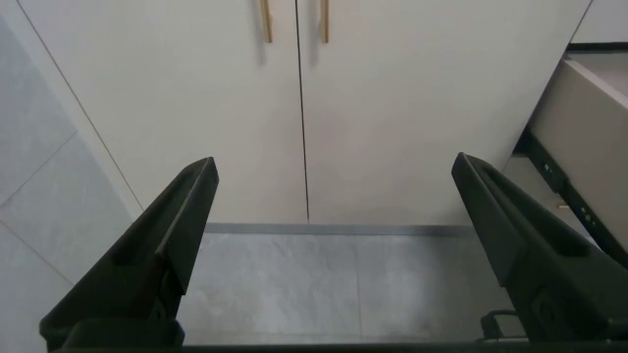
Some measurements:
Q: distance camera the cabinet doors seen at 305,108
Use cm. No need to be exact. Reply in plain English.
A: The z-distance from the camera to the cabinet doors seen at 305,108 is 54 cm.
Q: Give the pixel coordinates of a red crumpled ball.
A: No red crumpled ball in view, so I can't say.
